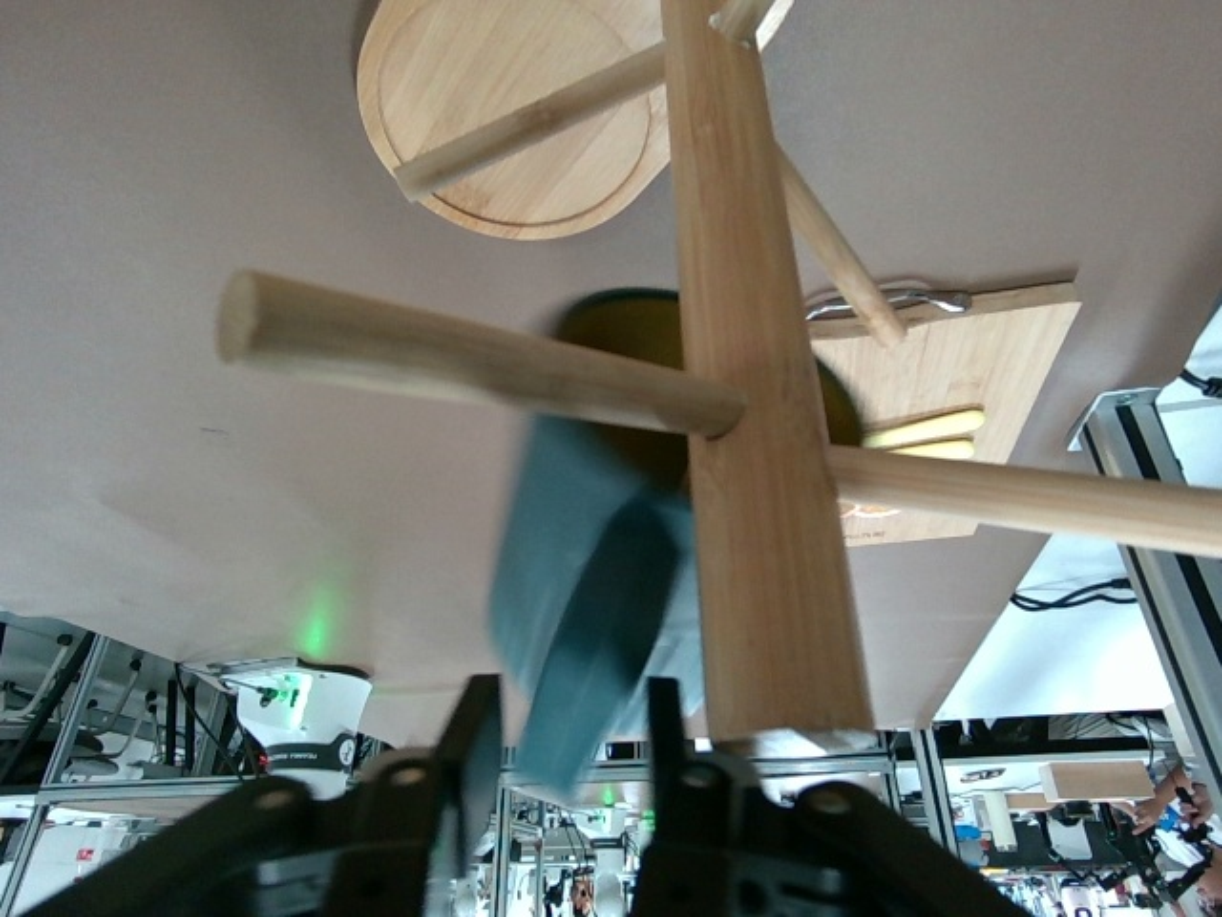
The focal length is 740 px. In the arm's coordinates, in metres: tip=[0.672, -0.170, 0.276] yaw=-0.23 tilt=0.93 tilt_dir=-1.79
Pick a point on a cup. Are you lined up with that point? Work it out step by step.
Cup: at (583, 608)
Where the gripper would land if lowered vertically: (570, 734)
Error right in the image ≈ 0.004 m
Error up in the image ≈ 0.028 m
Image right, in the arm's axes = (cos(yaw), sin(yaw)) = (cos(-0.23), sin(-0.23)) = (0.974, -0.228)
Image up, in the arm's axes = (-sin(yaw), cos(yaw)) = (0.228, 0.974)
Move = error right × image right + error up × image up = 0.004 × (0.974, -0.228) + 0.028 × (0.228, 0.974) = (0.010, 0.026) m
Goal = tip + move = (0.672, -0.170) + (0.010, 0.026) = (0.682, -0.144) m
Length of the move = √(0.010² + 0.026²) = 0.028 m
Lined up (within 0.02 m)? 0.028 ≥ 0.02, so no
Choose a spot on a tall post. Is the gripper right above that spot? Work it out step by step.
Tall post: at (751, 383)
Where the gripper would land if lowered vertically: (570, 734)
Error right in the image ≈ 0.034 m
Error up in the image ≈ 0.073 m
Image right, in the arm's axes = (cos(yaw), sin(yaw)) = (cos(-0.23), sin(-0.23)) = (0.974, -0.228)
Image up, in the arm's axes = (-sin(yaw), cos(yaw)) = (0.228, 0.974)
Move = error right × image right + error up × image up = 0.034 × (0.974, -0.228) + 0.073 × (0.228, 0.974) = (0.050, 0.063) m
Goal = tip + move = (0.672, -0.170) + (0.050, 0.063) = (0.722, -0.107) m
Length of the move = √(0.050² + 0.063²) = 0.080 m
Lined up (within 0.02 m)? 0.080 ≥ 0.02, so no
